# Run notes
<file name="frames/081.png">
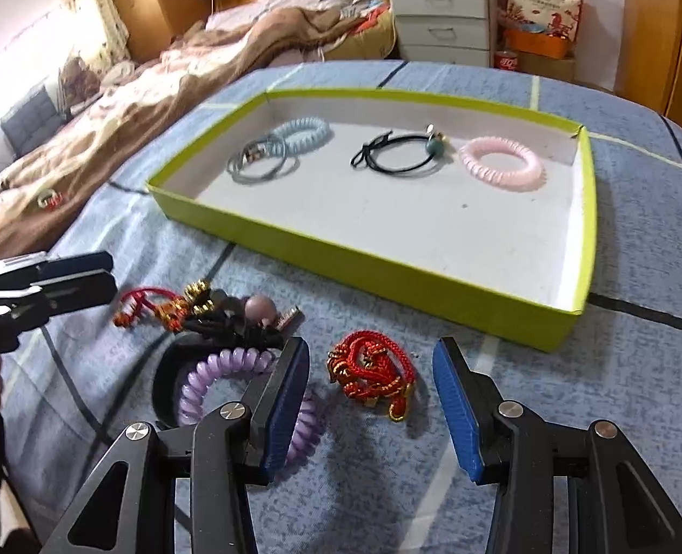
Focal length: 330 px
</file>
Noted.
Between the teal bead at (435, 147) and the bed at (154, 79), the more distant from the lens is the bed.
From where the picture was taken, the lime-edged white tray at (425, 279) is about 0.120m away.
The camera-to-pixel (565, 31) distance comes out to 0.887m.
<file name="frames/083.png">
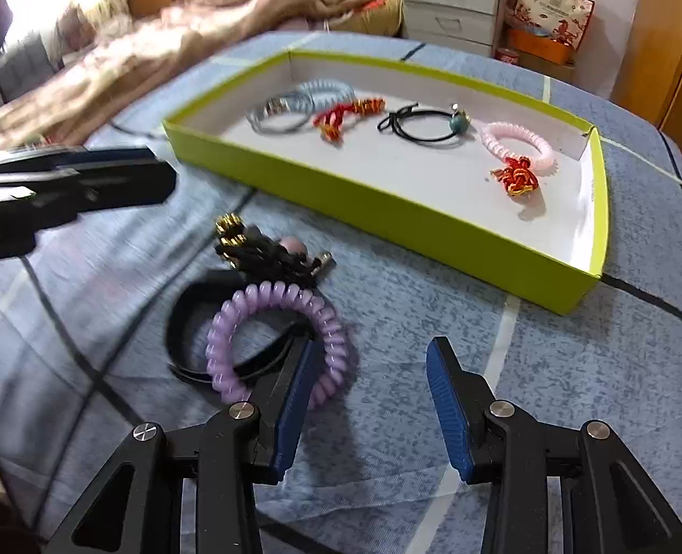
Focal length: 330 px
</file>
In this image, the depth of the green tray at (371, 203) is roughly 0.144m.
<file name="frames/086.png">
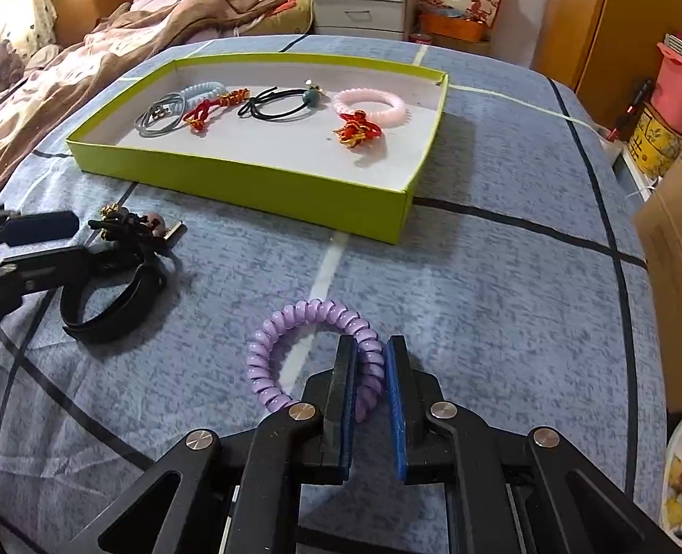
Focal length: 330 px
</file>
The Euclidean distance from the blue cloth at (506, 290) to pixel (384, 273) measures 0.057m.
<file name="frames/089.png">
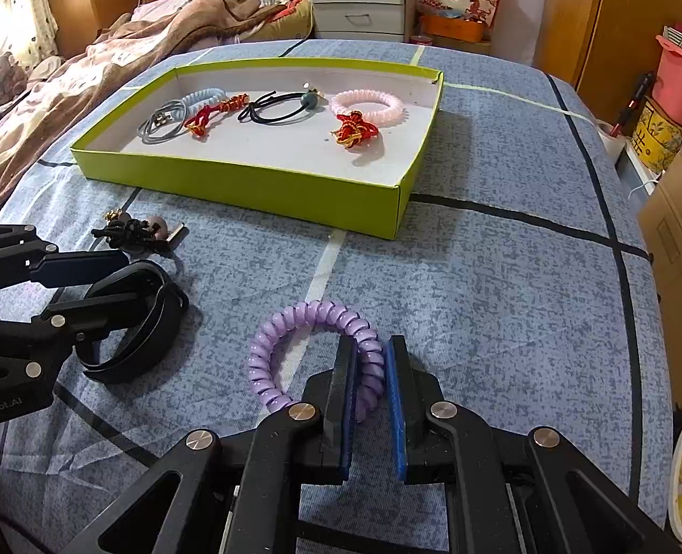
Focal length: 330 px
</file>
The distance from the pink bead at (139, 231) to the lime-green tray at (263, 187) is 0.069m.
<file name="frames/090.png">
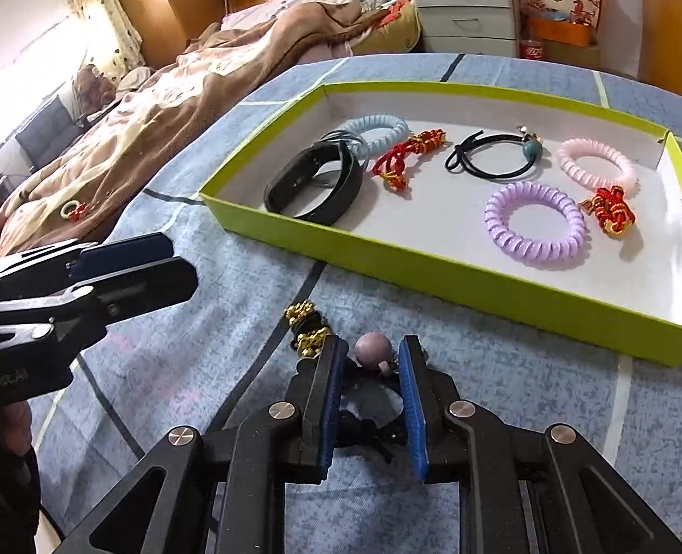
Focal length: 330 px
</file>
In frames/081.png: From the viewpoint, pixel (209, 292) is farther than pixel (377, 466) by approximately 0.058m.
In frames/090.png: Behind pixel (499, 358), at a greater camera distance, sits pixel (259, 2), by 1.465m.
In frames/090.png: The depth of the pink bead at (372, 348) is 0.126m.
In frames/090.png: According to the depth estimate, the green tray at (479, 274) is 0.110m from the camera.
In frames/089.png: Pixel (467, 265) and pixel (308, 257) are 0.074m apart.
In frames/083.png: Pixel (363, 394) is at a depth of 0.123m.
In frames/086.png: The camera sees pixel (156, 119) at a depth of 0.243m.
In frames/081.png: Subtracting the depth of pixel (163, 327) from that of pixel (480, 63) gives 0.861m.
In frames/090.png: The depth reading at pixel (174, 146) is 0.543m.
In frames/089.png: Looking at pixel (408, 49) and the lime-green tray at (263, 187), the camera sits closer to the lime-green tray at (263, 187).
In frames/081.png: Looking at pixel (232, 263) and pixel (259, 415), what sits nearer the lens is pixel (259, 415).
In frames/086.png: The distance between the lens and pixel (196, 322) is 0.137m.
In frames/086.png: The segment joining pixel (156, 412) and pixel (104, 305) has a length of 0.070m.
